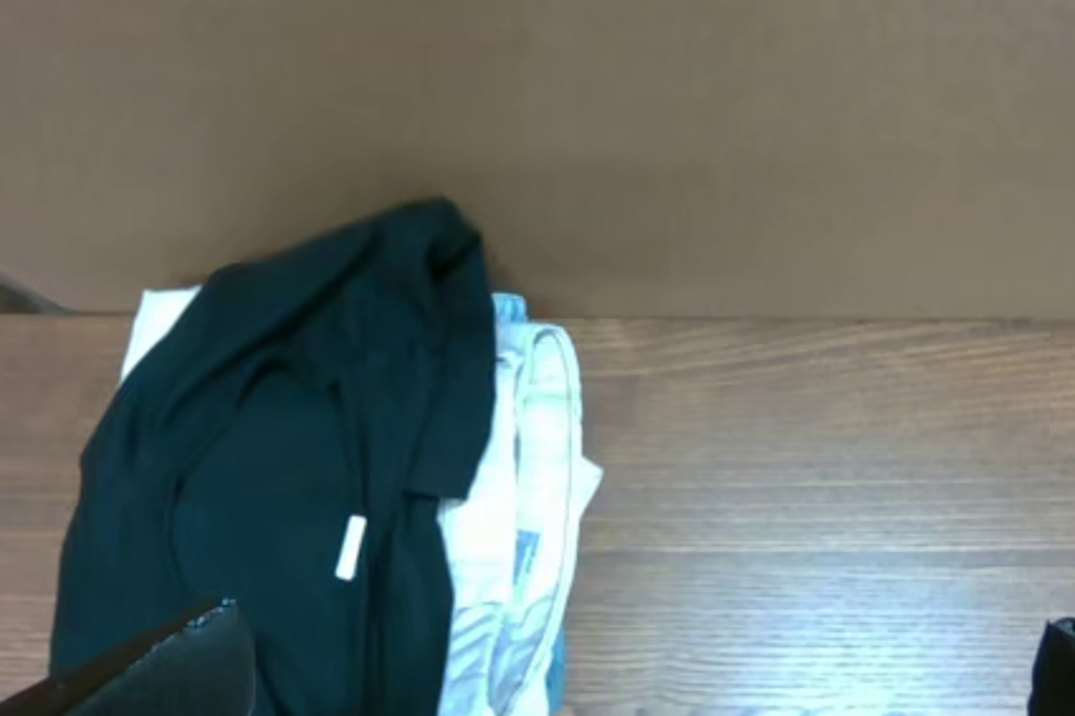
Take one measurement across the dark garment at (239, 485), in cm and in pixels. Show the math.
Physical size ≈ 17.3 cm
Edges: (85, 457), (436, 521)
Apparent size = sqrt((436 - 85)^2 + (521 - 457)^2) = 357 px
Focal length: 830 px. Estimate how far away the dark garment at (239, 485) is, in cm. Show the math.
Distance = focal length * physical size / apparent size = 830 * 17.3 / 357 = 40.2 cm
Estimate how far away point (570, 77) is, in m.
0.35
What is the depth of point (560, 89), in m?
0.36
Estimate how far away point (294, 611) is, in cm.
35.4
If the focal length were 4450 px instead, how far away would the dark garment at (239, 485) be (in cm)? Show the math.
Distance = focal length * physical size / apparent size = 4450 * 17.3 / 357 = 215.6 cm
